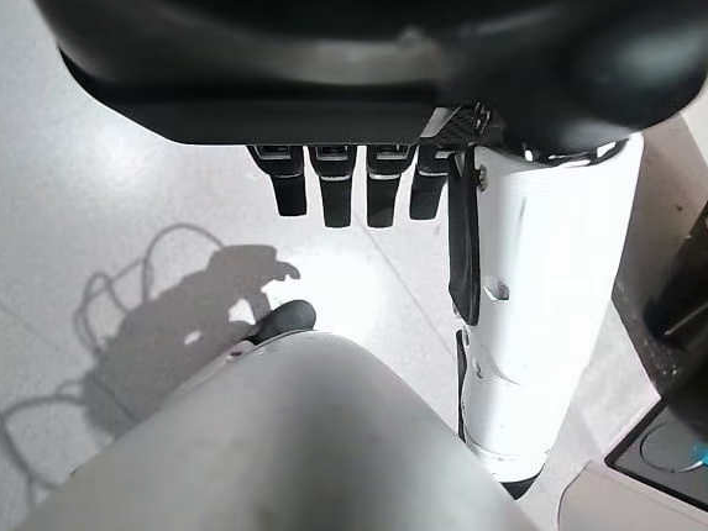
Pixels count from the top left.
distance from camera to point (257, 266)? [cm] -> Approximately 58.4cm.
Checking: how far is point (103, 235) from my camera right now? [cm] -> Approximately 54.4cm.
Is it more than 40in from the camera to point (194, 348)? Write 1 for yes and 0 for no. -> 0
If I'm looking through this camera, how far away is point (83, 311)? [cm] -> Approximately 53.5cm.
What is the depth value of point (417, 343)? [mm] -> Approximately 629mm.
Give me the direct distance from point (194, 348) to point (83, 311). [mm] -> Approximately 147mm.
